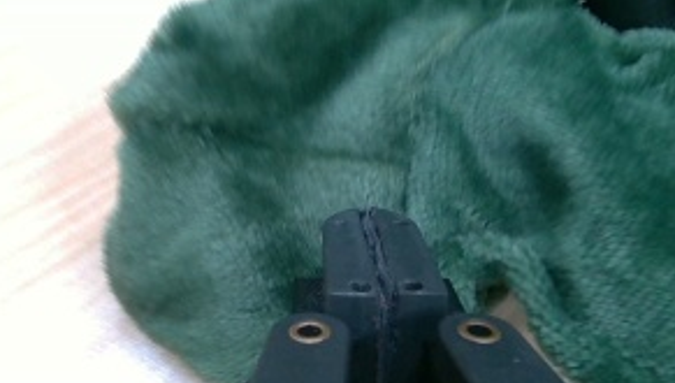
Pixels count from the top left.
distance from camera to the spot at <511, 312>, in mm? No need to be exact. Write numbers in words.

one hundred thirty-two millimetres

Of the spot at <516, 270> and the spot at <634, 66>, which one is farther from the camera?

the spot at <634, 66>

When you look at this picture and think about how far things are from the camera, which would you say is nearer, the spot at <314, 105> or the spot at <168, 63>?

the spot at <168, 63>

